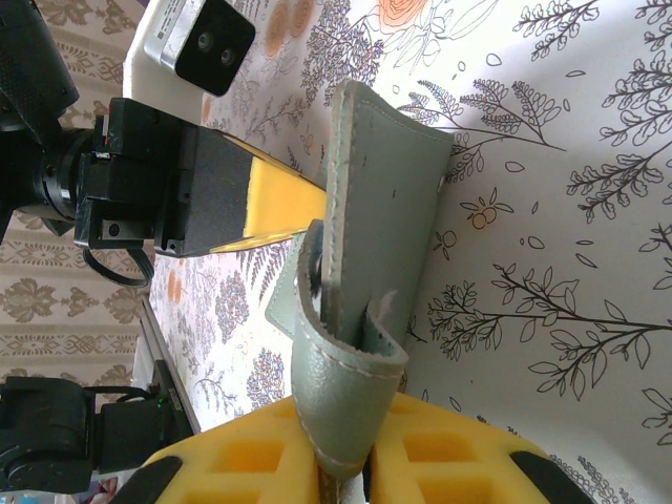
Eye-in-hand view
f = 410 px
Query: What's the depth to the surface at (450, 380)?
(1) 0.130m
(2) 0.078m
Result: 1
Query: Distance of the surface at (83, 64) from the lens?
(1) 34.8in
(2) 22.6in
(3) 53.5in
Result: 2
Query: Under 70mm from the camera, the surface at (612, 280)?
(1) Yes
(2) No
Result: 2
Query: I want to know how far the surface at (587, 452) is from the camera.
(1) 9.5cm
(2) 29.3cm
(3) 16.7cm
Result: 1
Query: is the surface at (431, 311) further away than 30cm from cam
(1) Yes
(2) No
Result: 2
